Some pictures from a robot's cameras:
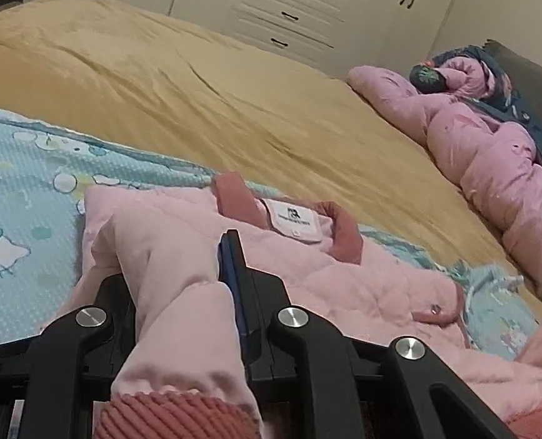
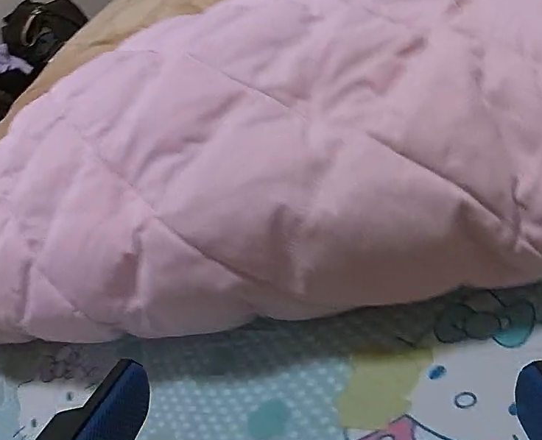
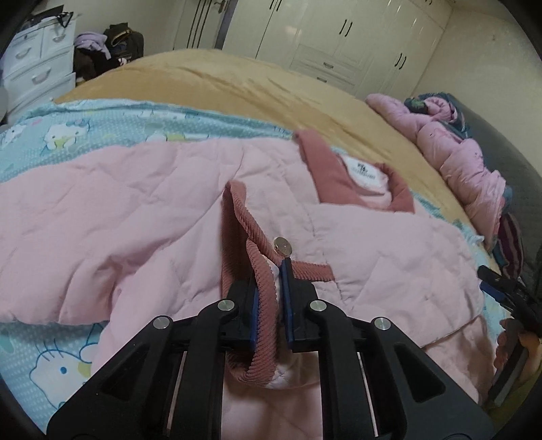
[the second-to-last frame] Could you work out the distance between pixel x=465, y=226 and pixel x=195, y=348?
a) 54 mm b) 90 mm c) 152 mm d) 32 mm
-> c
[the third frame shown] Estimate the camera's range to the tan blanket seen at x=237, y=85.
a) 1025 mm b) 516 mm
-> b
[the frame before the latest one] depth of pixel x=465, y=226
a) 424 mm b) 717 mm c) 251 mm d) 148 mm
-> d
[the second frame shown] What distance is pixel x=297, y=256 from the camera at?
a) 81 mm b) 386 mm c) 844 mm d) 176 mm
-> d
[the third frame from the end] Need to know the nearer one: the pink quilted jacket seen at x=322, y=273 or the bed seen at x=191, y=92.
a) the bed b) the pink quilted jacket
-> b
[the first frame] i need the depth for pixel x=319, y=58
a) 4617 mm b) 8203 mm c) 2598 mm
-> c
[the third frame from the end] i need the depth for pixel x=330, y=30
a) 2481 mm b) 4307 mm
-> a
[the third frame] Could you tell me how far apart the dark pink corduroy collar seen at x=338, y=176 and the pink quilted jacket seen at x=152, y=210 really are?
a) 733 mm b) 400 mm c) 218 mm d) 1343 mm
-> c
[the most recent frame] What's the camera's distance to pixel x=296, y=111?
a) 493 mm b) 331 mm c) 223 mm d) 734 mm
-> a
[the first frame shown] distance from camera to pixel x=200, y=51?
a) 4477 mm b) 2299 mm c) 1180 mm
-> c
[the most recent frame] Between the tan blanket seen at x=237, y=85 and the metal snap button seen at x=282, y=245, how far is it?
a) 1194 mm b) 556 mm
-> b
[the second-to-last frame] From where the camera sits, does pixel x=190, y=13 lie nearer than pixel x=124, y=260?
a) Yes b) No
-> b
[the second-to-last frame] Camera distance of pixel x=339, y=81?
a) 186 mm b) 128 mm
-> a
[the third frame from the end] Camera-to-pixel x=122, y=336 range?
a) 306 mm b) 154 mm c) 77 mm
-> c
